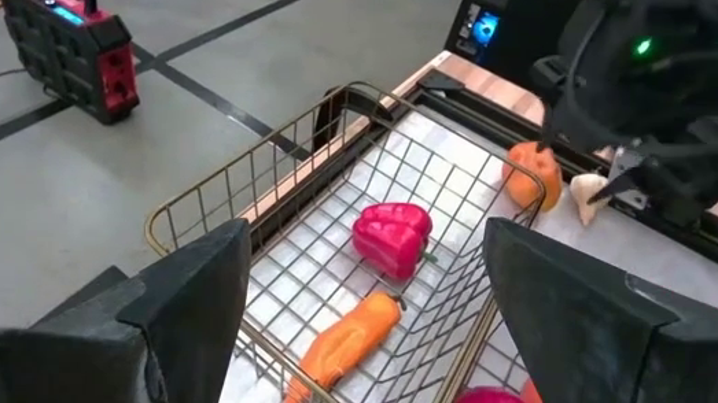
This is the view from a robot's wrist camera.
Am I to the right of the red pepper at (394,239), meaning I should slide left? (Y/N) N
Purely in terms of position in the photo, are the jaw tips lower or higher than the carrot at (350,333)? The jaw tips are higher in the photo.
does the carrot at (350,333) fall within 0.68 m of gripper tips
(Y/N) Y
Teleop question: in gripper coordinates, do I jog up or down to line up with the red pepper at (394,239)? It's down in the gripper's frame.
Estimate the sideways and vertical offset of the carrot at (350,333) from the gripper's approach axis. Go 0.8 cm right and 19.6 cm down.
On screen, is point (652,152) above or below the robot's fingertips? In the 2D image, point (652,152) is above the robot's fingertips.
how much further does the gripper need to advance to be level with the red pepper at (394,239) 27.5 cm ahead.
